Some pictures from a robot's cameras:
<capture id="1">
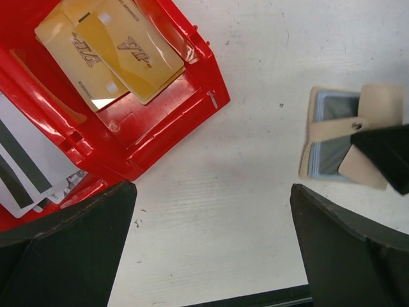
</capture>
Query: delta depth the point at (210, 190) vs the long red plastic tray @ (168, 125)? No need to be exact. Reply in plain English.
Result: Just about 0.06 m.
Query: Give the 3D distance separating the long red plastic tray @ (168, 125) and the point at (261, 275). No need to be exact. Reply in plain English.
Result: They're about 0.21 m apart.
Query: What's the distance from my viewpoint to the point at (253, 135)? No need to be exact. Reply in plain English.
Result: The camera is 0.30 m from the point at (253, 135).
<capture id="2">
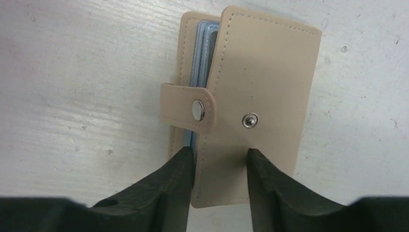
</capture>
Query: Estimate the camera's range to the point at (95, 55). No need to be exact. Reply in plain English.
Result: 0.16 m, roughly.
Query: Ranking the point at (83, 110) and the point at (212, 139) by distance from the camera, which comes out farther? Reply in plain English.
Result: It's the point at (83, 110).
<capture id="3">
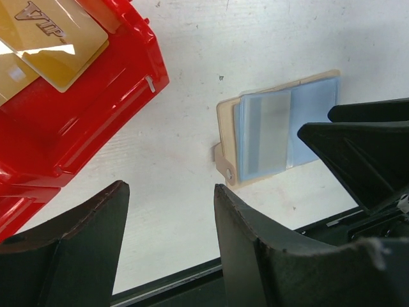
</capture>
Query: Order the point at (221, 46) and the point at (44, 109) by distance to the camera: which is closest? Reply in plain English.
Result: The point at (44, 109).
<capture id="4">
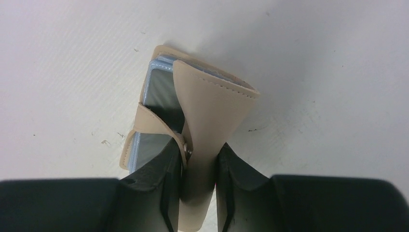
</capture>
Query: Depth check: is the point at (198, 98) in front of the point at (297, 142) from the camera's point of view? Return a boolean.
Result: true
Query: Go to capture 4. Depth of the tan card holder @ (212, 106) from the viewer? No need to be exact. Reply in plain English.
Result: It's 0.12 m away.
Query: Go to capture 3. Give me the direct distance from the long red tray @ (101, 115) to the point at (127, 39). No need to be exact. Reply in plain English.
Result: I get 0.06 m.
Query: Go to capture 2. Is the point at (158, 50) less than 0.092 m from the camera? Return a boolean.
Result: false
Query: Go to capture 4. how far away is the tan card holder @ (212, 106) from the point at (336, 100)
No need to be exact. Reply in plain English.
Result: It comes to 0.09 m.
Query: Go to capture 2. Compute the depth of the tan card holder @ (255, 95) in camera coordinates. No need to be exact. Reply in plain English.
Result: Roughly 0.14 m from the viewpoint.
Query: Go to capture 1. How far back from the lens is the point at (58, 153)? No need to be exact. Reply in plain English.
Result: Roughly 0.26 m.
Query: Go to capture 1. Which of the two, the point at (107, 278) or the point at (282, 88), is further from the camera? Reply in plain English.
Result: The more distant is the point at (282, 88).
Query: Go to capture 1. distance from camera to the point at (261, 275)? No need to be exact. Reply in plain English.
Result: It's about 0.33 m away.
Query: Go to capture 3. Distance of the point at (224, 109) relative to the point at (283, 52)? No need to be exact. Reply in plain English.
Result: My estimate is 0.09 m.
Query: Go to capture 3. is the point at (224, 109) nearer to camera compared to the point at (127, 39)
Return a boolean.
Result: false
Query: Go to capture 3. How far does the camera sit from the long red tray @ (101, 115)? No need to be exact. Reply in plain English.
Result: Depth: 0.19 m.
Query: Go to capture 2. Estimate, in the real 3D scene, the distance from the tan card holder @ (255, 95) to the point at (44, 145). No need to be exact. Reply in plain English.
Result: My estimate is 0.13 m.
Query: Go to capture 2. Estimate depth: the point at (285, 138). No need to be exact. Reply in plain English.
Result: Maybe 0.15 m.
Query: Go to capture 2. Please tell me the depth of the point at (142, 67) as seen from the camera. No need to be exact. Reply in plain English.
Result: It's 0.16 m away.
